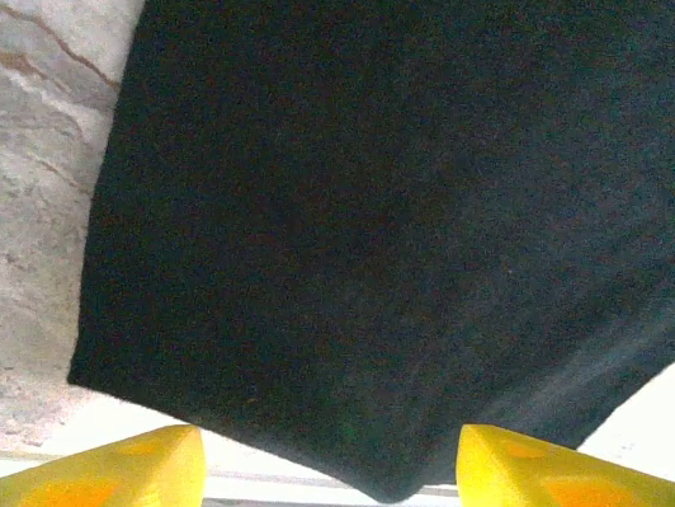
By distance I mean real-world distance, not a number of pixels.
straight-line distance pixel (x=47, y=252) to pixel (x=387, y=380) ... 8.2 cm
distance camera to pixel (x=111, y=248) ... 8.3 cm
camera-to-pixel (x=387, y=380) distance ... 12.6 cm
camera depth of pixel (x=405, y=306) ... 11.4 cm
